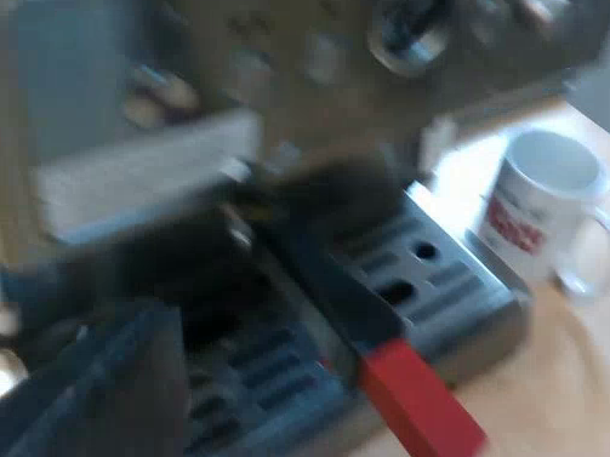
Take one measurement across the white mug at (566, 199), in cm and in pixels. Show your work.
Real span ~ 10.9 cm
Opposite edges: (538, 278), (585, 148)
Span in the image = sqrt((585 - 538)**2 + (278 - 148)**2) = 138 px
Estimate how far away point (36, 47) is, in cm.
17.8
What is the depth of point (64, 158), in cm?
20.1
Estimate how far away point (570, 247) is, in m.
0.579
